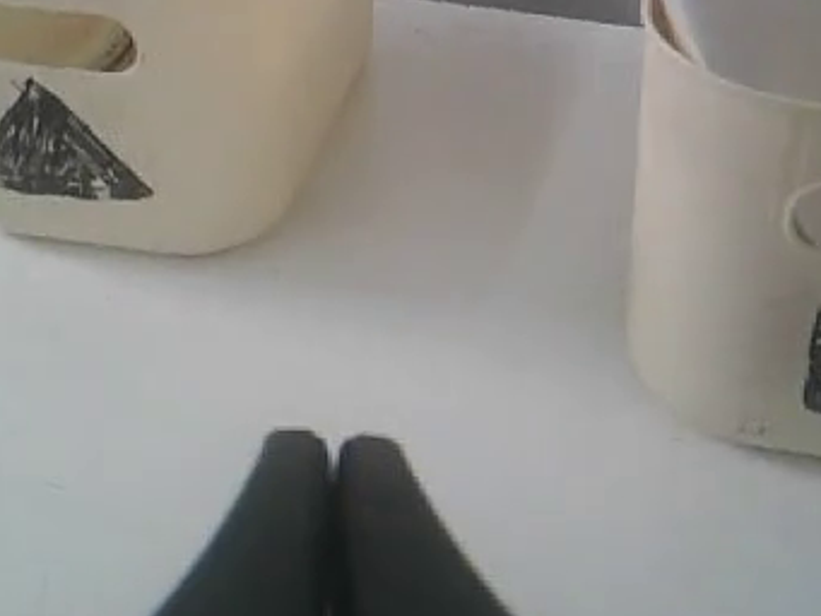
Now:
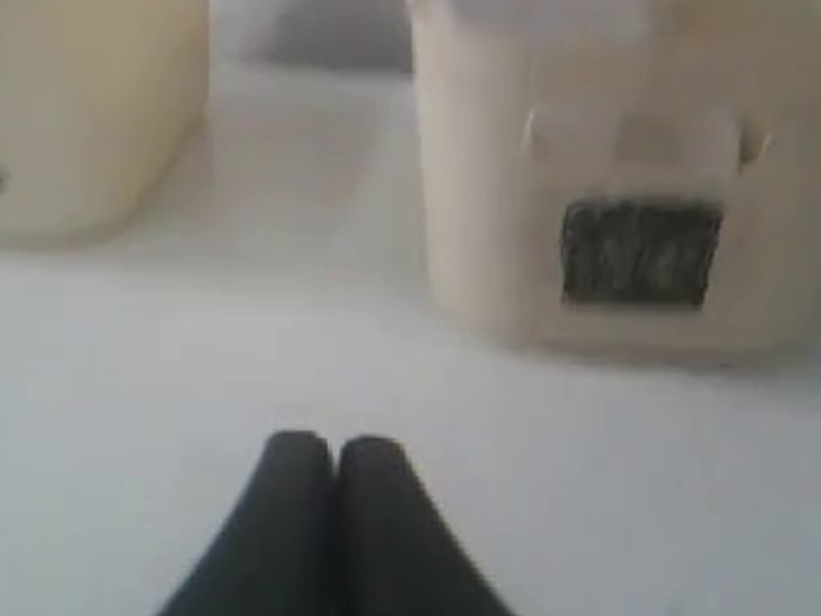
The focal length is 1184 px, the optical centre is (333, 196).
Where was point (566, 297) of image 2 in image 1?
[809, 397]
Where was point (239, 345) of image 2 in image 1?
[410, 409]
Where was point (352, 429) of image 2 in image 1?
[547, 547]
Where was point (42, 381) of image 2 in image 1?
[190, 450]
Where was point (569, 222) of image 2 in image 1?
out of view
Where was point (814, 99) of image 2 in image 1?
out of view
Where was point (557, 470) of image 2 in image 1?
out of view
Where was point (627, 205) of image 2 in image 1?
out of view
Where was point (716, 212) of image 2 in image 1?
out of view
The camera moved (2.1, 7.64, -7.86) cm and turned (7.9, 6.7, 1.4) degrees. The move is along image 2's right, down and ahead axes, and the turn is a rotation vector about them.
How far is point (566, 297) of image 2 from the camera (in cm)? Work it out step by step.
Match in image 1: (809, 397)
Lens distortion: small
Without the rotation = (809, 397) rotated by (-7.9, -6.7, -1.4) degrees = (674, 548)
Disparity in y = 548 - 297 = 251 px
Pixels from centre = 548 - 196 = 352 px
Depth = (focal length · move down - pixels from centre · move ahead) / disparity = (1184 · 7.64 - 352 · (-7.86)) / 251 = (9045.76 - (-2766.72)) / 251 = 11812.48 / 251 = 47.1 cm
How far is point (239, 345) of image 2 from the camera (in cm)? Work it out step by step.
Match in image 1: (410, 409)
Lens distortion: small
Without the rotation = (410, 409) rotated by (-7.9, -6.7, -1.4) degrees = (279, 582)
Disparity in y = 582 - 345 = 237 px
Pixels from centre = 582 - 196 = 386 px
Depth = (focal length · move down - pixels from centre · move ahead) / disparity = (1184 · 7.64 - 386 · (-7.86)) / 237 = (9045.76 - (-3033.96)) / 237 = 12079.72 / 237 = 51.0 cm
